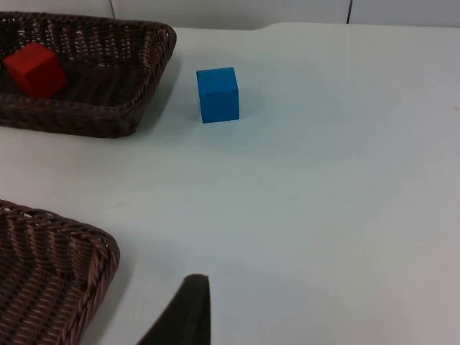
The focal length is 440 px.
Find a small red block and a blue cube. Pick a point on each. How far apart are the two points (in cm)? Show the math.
Small red block: at (34, 67), depth ≈ 55.9 cm
Blue cube: at (218, 86), depth ≈ 55.2 cm
Difference in the image plane ≈ 23.4 cm
Depth difference = 55.9 − 55.2 = 0.7 cm
Straight-line distance = √(difference in the image plane² + depth difference²) = √(23.4² + 0.7²) = 23.4 cm
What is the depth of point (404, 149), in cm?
53.4
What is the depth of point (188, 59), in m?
0.677
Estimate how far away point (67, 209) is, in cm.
49.5
